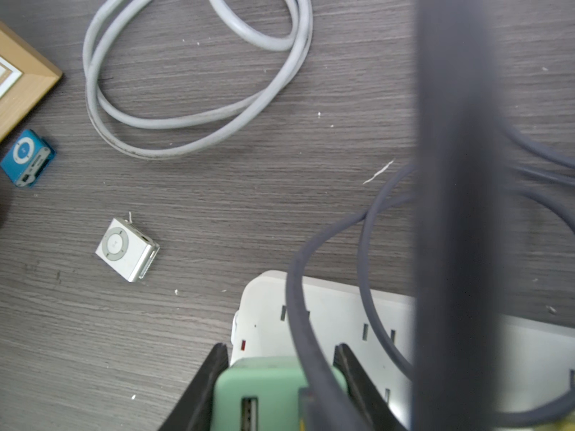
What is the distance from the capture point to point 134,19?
0.684 feet

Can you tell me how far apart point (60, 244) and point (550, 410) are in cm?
30.8

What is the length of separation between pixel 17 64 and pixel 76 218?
128 millimetres

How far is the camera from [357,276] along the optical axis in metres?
0.14

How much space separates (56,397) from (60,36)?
0.948 feet

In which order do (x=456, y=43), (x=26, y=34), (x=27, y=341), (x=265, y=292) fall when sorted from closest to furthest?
1. (x=265, y=292)
2. (x=456, y=43)
3. (x=27, y=341)
4. (x=26, y=34)

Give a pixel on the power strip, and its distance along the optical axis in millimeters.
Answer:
(529, 354), 108 millimeters

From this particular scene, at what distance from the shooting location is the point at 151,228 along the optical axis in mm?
177

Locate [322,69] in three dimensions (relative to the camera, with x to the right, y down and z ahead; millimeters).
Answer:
(25, -96, 171)

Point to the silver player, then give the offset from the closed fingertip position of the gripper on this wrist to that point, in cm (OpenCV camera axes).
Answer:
(125, 249), offset (-11.2, -2.9, 7.2)

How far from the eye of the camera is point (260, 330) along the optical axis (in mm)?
129

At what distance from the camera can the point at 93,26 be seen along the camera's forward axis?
20.1 cm

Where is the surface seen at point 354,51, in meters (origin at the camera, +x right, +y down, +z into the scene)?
(0.047, -0.105, 0.169)

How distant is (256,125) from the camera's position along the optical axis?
174 mm

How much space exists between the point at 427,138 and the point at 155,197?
0.19 metres

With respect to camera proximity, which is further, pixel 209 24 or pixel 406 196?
pixel 209 24

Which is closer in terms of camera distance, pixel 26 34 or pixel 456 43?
pixel 456 43

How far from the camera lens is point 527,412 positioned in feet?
0.33

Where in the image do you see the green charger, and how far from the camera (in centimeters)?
(273, 392), 6.7 centimeters

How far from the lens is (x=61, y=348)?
6.92 inches
